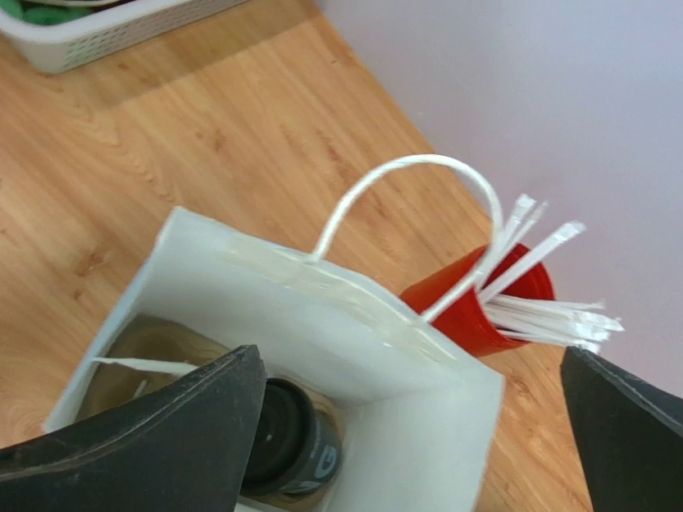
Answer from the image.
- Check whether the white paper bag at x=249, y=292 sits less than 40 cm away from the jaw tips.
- yes
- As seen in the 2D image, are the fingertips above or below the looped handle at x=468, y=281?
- below
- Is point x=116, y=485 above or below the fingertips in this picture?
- below
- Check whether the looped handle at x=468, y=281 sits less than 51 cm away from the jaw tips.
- yes
